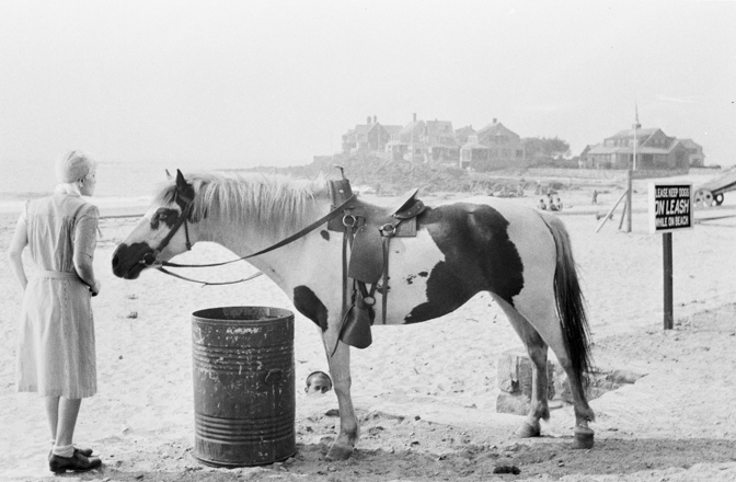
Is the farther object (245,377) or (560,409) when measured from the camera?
(560,409)

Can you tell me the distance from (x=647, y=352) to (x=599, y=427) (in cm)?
219

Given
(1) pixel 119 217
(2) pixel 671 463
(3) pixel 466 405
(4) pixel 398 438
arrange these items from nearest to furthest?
1. (2) pixel 671 463
2. (4) pixel 398 438
3. (3) pixel 466 405
4. (1) pixel 119 217

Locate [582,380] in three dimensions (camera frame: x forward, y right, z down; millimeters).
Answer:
(4438, 1338, 873)

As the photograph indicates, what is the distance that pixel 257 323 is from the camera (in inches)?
156

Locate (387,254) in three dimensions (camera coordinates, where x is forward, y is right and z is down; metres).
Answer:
(4.16, 0.11, 0.08)

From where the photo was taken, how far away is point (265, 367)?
404 cm

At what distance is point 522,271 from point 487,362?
2911 mm

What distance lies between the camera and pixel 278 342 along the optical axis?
4.07 meters

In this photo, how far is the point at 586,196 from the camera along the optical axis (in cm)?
3781

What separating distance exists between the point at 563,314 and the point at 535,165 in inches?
2341

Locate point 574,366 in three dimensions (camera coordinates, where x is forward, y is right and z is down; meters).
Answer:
(4.37, 1.27, 0.77)

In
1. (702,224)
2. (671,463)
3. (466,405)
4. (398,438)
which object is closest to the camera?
(671,463)

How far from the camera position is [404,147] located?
66875 millimetres

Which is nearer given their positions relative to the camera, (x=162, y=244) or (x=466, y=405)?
(x=162, y=244)

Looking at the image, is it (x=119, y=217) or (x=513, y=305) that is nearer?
(x=513, y=305)

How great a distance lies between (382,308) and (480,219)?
796mm

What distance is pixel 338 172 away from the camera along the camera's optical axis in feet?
14.2

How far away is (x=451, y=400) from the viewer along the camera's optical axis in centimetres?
576

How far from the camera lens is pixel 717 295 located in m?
10.2

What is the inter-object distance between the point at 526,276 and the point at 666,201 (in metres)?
4.13

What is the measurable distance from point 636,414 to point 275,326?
2600 millimetres

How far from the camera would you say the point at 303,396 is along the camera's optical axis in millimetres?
6035
